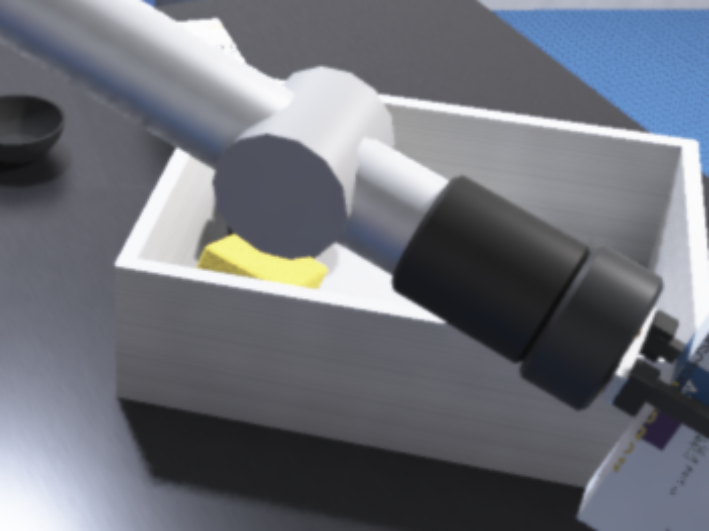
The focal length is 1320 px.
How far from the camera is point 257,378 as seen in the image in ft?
3.065

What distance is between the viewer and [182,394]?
0.954 m

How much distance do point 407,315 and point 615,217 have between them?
0.333 metres

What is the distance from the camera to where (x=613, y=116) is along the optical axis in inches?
54.83

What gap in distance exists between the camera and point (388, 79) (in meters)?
1.416

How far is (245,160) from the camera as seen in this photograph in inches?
25.52

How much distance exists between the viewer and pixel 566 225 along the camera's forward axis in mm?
1163

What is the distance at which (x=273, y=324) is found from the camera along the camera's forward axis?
0.904m

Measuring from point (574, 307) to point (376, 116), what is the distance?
145 mm

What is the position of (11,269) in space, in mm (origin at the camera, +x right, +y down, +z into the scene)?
(-285, 3, 1080)

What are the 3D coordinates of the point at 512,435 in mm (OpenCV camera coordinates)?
(107, 117, 926)

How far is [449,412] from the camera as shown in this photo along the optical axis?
0.924 meters

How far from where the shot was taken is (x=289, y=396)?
93.9 cm

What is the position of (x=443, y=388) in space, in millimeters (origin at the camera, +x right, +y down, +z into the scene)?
(60, 84, 913)
